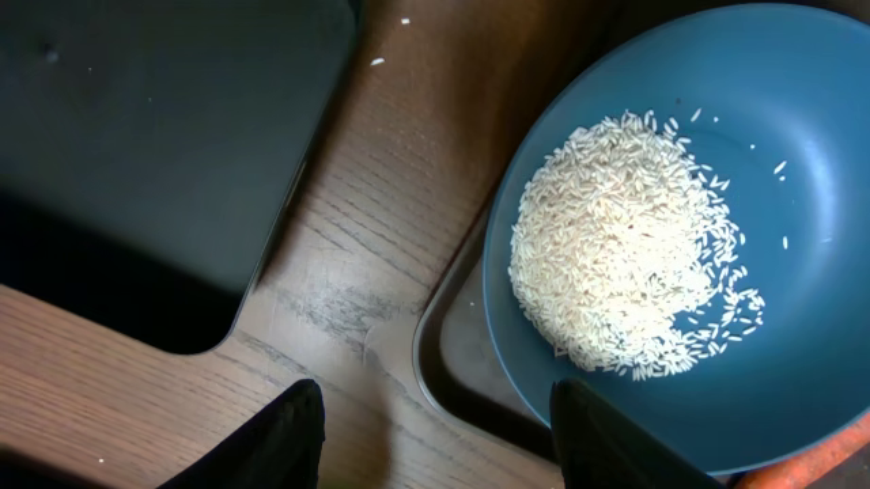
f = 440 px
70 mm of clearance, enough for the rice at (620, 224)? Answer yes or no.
No
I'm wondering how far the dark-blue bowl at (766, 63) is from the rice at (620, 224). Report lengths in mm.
~89 mm
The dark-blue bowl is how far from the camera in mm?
~185 mm
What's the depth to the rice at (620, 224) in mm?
~215 mm
